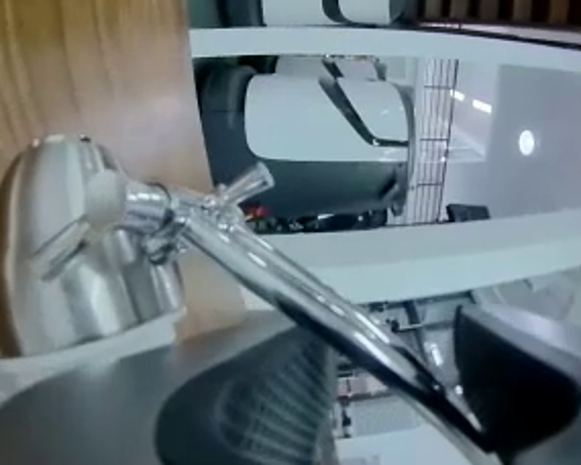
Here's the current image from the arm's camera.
I need to know: is point column 204, row 313 nearer the camera than point column 341, row 280 is?
[a] Yes
[b] No
Answer:
a
Does point column 365, row 298 sit beyond the 0.58 m mark from the camera?
[a] Yes
[b] No
Answer:
a
Check whether point column 569, row 66 lies at a greater depth than point column 249, row 5.
[a] No
[b] Yes
Answer:
a
Quick one: depth of point column 270, row 133?
[a] 1.27 m
[b] 0.62 m
[c] 0.30 m
[d] 2.62 m
Answer:
a
Estimate the distance between the camera and point column 314, row 196.
[a] 0.39 m
[b] 0.74 m
[c] 1.42 m
Answer:
c
how far apart point column 569, row 66 and point column 314, row 196
[a] 1.32 m
[b] 2.76 m
Answer:
a
Give an estimate of the distance between point column 249, row 5 and point column 341, row 280.
[a] 2.23 m
[b] 1.34 m
[c] 0.80 m
Answer:
b
